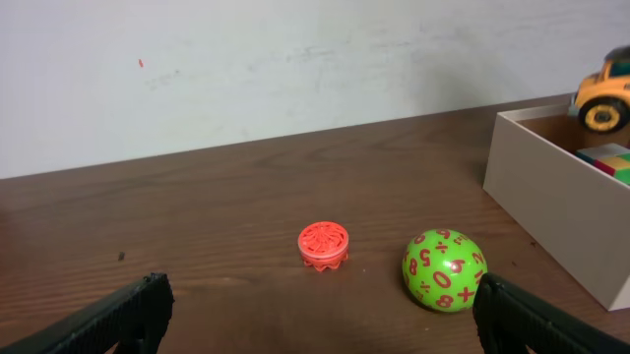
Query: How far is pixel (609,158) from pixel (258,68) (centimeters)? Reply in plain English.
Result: The real-world distance between pixel (609,158) and pixel (258,68) is approximately 47.8 cm.
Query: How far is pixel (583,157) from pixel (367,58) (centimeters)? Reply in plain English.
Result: The real-world distance between pixel (583,157) and pixel (367,58) is approximately 34.8 cm.
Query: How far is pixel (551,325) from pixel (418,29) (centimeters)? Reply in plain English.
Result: The real-world distance between pixel (551,325) and pixel (418,29) is approximately 56.5 cm.
